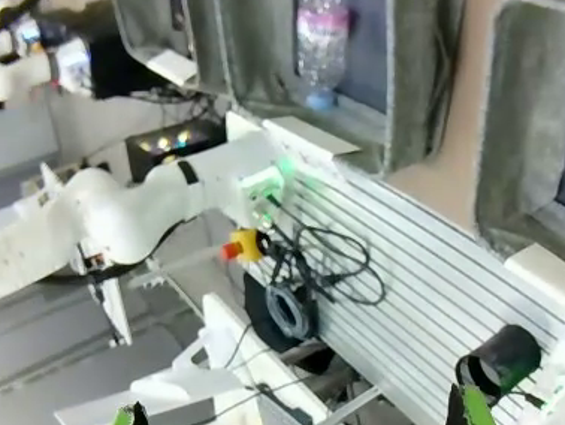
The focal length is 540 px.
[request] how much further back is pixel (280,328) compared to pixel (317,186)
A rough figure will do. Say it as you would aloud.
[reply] twenty-two centimetres
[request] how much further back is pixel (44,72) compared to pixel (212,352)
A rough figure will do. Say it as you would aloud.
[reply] seventy centimetres
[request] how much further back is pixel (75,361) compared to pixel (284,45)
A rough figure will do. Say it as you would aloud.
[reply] two hundred ninety-three centimetres
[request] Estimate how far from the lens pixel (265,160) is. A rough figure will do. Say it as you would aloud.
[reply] one hundred eight centimetres
